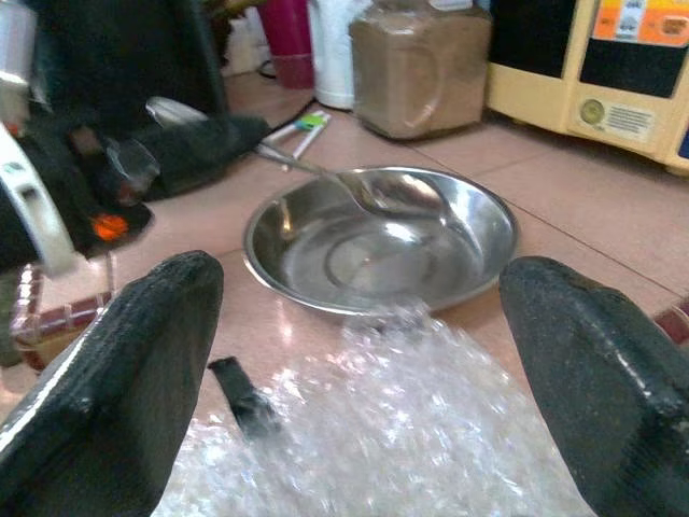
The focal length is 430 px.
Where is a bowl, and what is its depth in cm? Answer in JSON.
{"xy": [338, 259], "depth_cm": 28.7}
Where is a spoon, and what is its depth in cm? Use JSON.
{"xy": [393, 196], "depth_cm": 31.4}
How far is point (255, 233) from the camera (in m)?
0.271
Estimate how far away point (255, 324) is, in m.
0.243
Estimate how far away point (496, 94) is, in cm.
41.7
